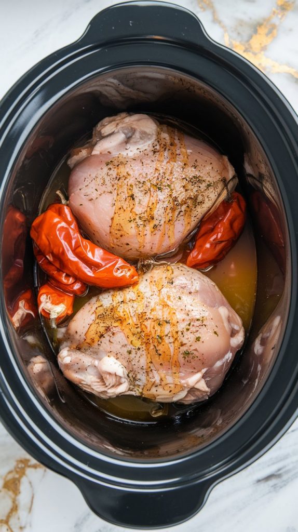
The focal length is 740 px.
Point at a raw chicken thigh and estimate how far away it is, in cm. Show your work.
Location: (153, 338)
Edges: (58, 358), (241, 321)
Apparent size = √((241 - 58)² + (358 - 321)²) = 187 px
Real size ≈ 15.3 cm
Distance from the camera = focal length · real size / apparent size = 740 · 15.3 / 187 = 60.5 cm
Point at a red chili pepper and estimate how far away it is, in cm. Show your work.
Location: (78, 251)
Edges: (36, 219), (127, 285)
Apparent size = √((127 - 36)² + (285 - 219)²) = 112 px
Real size ≈ 9.5 cm
Distance from the camera = focal length · real size / apparent size = 740 · 9.5 / 112 = 62.8 cm
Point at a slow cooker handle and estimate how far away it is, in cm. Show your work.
Location: (145, 504)
Edges: (85, 501), (203, 504)
Apparent size = √((203 - 85)² + (504 - 501)²) = 118 px
Real size ≈ 8.4 cm
Distance from the camera = focal length · real size / apparent size = 740 · 8.4 / 118 = 52.7 cm
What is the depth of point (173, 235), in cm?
62.3
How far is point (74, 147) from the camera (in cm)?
65.7
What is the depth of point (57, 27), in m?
0.652
